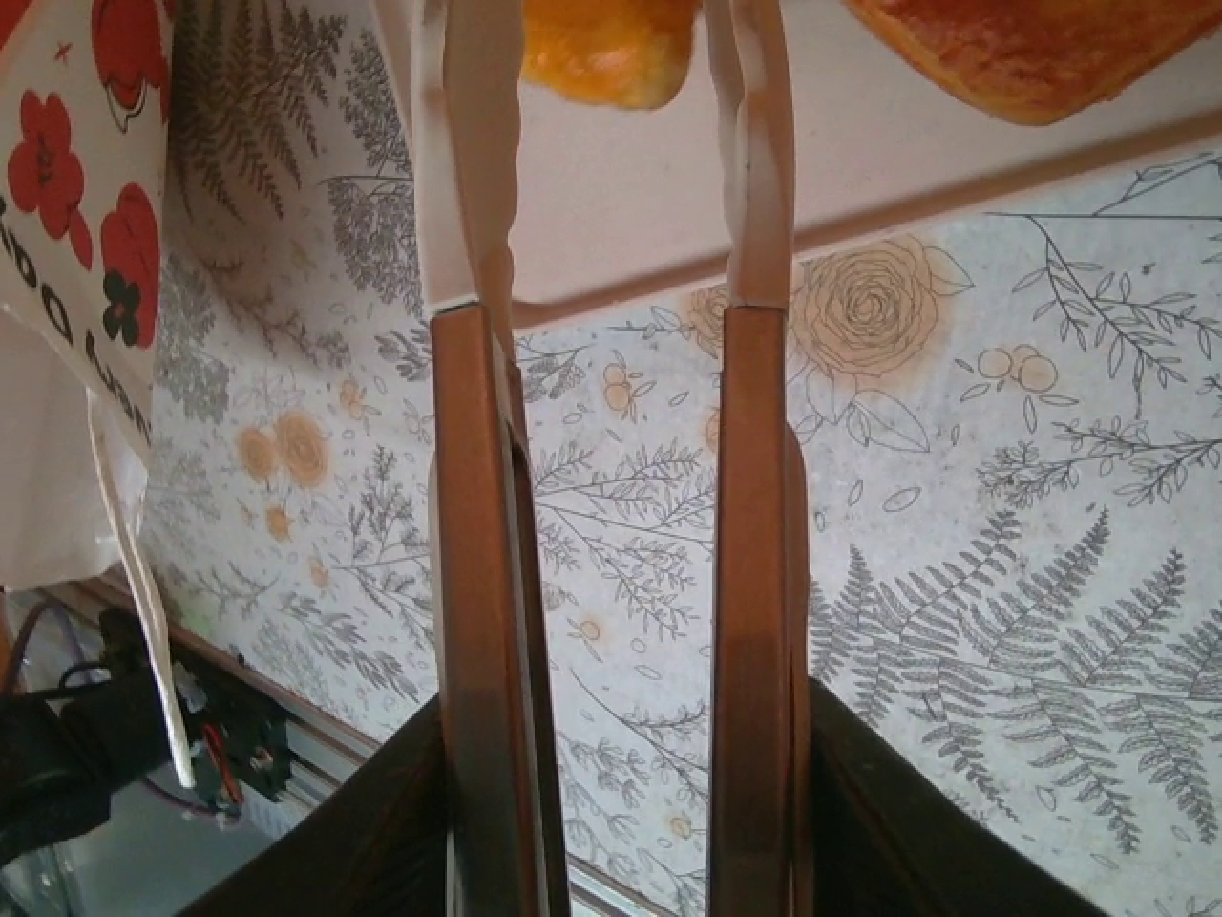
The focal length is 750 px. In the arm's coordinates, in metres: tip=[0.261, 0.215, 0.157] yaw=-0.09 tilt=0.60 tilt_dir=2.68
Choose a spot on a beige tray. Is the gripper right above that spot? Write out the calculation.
Beige tray: pixel (621, 224)
Spot straight below the gripper: (629, 714)
Offset right in the picture ≈ -0.090 m
Offset up in the picture ≈ 0.069 m
Picture right, in the arm's axes = (cos(yaw), sin(yaw)) = (cos(-0.09), sin(-0.09)) = (0.996, -0.090)
Picture up, in the arm's axes = (-sin(yaw), cos(yaw)) = (0.090, 0.996)
Move = offset right × picture right + offset up × picture up = -0.090 × (0.996, -0.090) + 0.069 × (0.090, 0.996) = (-0.083, 0.077) m
Goal = tip + move = (0.261, 0.215) + (-0.083, 0.077) = (0.178, 0.292) m
Length of the move = √((-0.083)² + 0.077²) = 0.113 m
Lined up (within 0.02 m)? 0.113 ≥ 0.02, so no
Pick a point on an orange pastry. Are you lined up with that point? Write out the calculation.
Orange pastry: pixel (604, 52)
Spot straight below the gripper: (629, 714)
Offset right in the picture ≈ -0.053 m
Offset up in the picture ≈ 0.102 m
Picture right, in the arm's axes = (cos(yaw), sin(yaw)) = (cos(-0.09), sin(-0.09)) = (0.996, -0.090)
Picture up, in the arm's axes = (-sin(yaw), cos(yaw)) = (0.090, 0.996)
Move = offset right × picture right + offset up × picture up = -0.053 × (0.996, -0.090) + 0.102 × (0.090, 0.996) = (-0.044, 0.106) m
Goal = tip + move = (0.261, 0.215) + (-0.044, 0.106) = (0.217, 0.321) m
Length of the move = √((-0.044)² + 0.106²) = 0.115 m
Lined up (within 0.02 m)? 0.115 ≥ 0.02, so no
